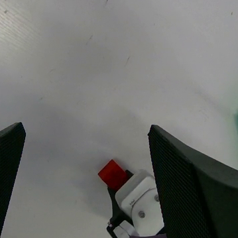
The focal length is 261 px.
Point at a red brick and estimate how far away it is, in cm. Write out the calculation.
Pixel: (111, 174)
Endpoints: (106, 183), (121, 167)
Size in pixels = √((121 - 106)² + (183 - 167)²) = 22 px
True size ≈ 3.2 cm
Depth = focal length · true size / size in pixels = 261 · 3.2 / 22 = 38.0 cm
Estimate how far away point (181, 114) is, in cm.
42.5
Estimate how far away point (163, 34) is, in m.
0.390
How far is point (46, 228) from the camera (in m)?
0.374
